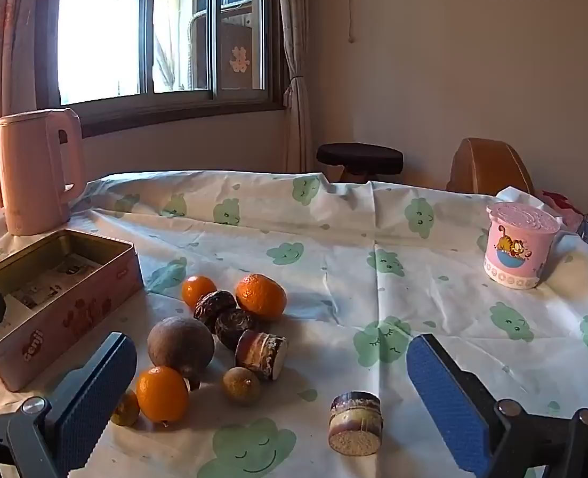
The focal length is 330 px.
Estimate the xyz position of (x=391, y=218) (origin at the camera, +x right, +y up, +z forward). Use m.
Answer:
(0.140, 0.029, 0.454)

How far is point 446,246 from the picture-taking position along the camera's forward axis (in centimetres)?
43.0

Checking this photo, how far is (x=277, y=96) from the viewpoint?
2335 mm

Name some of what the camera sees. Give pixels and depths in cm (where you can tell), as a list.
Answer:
- pink cartoon cup [518,247]: 32.0 cm
- open pink tin box [54,300]
- pink kettle [38,172]: 42.7 cm
- purple passion fruit [180,343]: 20.6 cm

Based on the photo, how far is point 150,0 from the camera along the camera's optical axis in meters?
1.217

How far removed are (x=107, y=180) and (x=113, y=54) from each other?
1.122 m

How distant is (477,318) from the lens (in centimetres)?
29.2

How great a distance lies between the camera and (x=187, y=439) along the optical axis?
0.172 meters

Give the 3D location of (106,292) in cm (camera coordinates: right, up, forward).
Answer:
(-18.1, -5.2, 27.8)

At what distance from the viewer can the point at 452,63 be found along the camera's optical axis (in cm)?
196.2

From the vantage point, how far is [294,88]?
2.282 meters

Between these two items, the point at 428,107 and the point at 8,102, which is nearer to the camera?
the point at 8,102

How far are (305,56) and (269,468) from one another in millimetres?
2589

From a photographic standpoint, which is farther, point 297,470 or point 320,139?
point 320,139

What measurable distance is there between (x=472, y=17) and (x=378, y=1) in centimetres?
74.9

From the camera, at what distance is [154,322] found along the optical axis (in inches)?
10.88

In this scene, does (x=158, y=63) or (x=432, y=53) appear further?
(x=432, y=53)

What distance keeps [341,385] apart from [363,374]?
2.0cm
